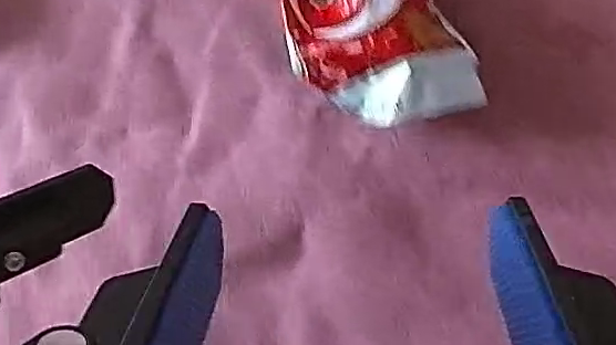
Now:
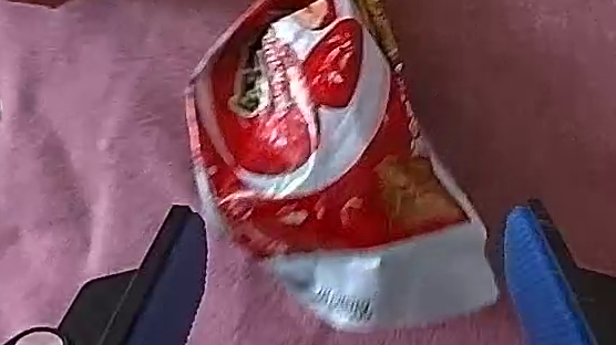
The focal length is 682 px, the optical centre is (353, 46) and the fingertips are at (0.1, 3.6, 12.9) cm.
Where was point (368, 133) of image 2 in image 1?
out of view
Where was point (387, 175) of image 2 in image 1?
[412, 17]
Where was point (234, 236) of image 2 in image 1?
[310, 78]
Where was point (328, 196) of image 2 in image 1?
[376, 32]
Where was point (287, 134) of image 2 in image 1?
[349, 2]
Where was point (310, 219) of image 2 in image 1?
[365, 48]
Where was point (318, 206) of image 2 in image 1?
[370, 39]
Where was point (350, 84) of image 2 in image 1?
out of view
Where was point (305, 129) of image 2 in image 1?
out of view
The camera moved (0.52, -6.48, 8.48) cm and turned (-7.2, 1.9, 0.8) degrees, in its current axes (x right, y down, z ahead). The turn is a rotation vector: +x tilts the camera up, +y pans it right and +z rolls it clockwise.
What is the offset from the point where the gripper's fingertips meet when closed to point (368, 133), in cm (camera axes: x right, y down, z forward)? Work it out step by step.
In image 1: out of view, so can't triangulate
Depth ≈ 14.0 cm
Right of the camera = (x - centre x) · depth / focal length = (368 - 353) · 14.0 / 682 = 0.3 cm
Down from the camera = (y - centre y) · depth / focal length = (133 - 46) · 14.0 / 682 = 1.8 cm
From the fingertips = (right, down, depth) - fingertips = (0.3, 1.8, 14.0) - (0.1, 3.6, 12.9) = (0.2, -1.8, 1.1) cm
Would the fingertips close on that exact spot? no
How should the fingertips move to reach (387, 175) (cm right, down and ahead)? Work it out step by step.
In image 1: (412, 17)
Lens distortion: small
Without the rotation = (412, 17) rotated by (7.2, -1.9, -0.8) degrees = (389, -70)
Disparity in y = -70 - 175 = -245 px
Pixels from centre = -70 - 46 = -116 px
Depth = (focal length · move down - pixels from centre · move ahead) / disparity = (682 · (-6.48) - (-116) · 8.48) / (-245) = (-4419.36 - (-983.68)) / (-245) = -3435.68 / (-245) = 14.0 cm
Right of the camera = (x - centre x) · depth / focal length = (387 - 353) · 14.0 / 682 = 0.7 cm
Down from the camera = (y - centre y) · depth / focal length = (175 - 46) · 14.0 / 682 = 2.6 cm
From the fingertips = (right, down, depth) - fingertips = (0.7, 2.6, 14.0) - (0.1, 3.6, 12.9) = (0.6, -1.0, 1.1) cm
Would the fingertips close on that exact spot? maybe
